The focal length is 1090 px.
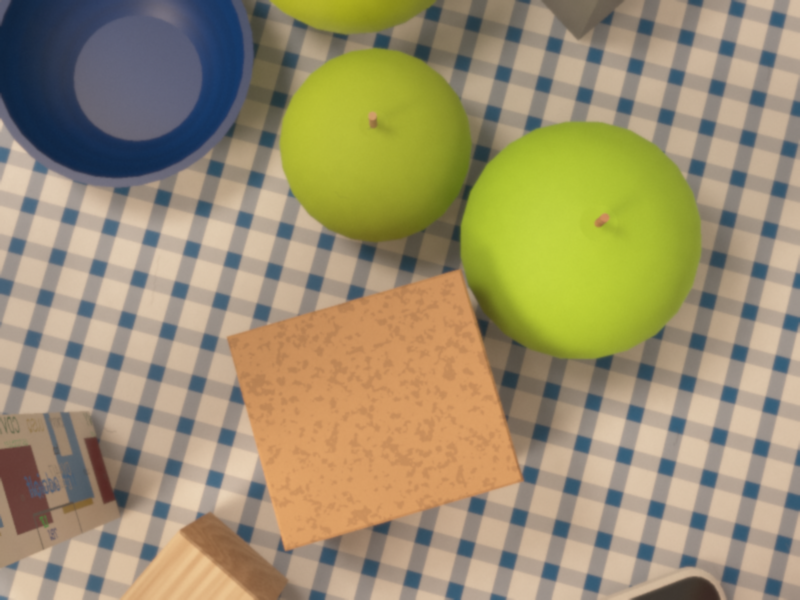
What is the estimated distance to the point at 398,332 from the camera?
31.7cm

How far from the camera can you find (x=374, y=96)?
0.33m

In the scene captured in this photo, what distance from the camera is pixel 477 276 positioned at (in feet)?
1.11

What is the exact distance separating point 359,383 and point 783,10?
21.3 cm

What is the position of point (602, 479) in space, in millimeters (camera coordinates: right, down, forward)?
(71, 63, 379)

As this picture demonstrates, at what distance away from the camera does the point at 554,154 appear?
0.33m

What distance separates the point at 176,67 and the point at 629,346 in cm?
18.7

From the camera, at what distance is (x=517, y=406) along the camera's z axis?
0.38 m

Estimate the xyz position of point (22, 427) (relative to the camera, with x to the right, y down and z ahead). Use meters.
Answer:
(-0.108, 0.036, 0.311)

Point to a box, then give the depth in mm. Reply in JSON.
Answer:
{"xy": [374, 409], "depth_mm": 315}

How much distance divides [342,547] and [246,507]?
0.04 m

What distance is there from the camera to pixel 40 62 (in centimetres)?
38.1

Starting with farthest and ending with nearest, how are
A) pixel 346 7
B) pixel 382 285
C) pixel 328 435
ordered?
pixel 382 285 → pixel 346 7 → pixel 328 435

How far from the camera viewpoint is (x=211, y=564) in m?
0.32

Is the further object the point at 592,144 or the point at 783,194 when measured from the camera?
the point at 783,194

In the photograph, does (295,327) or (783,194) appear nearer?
(295,327)

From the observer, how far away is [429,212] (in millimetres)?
348

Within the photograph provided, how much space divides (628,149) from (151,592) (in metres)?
0.19
